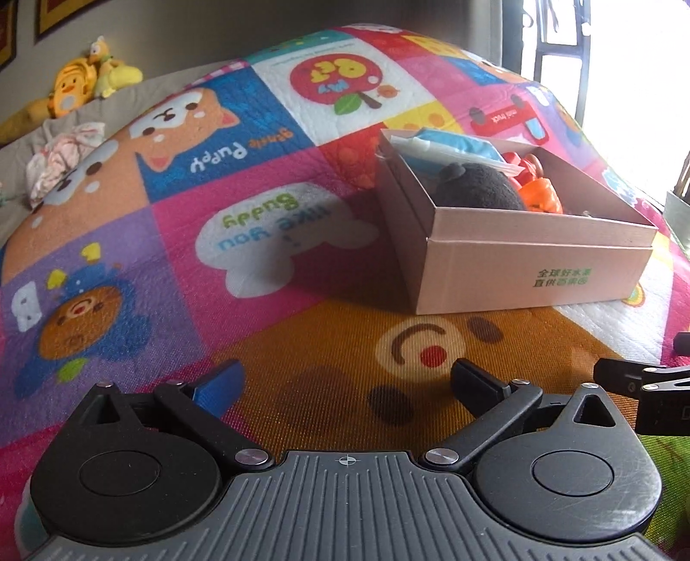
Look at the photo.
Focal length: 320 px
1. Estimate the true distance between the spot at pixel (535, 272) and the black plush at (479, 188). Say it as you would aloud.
six centimetres
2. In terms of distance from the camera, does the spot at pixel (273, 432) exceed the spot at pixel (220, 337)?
no
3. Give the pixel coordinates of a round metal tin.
round metal tin not found
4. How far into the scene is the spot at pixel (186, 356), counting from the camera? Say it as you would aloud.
seventeen centimetres
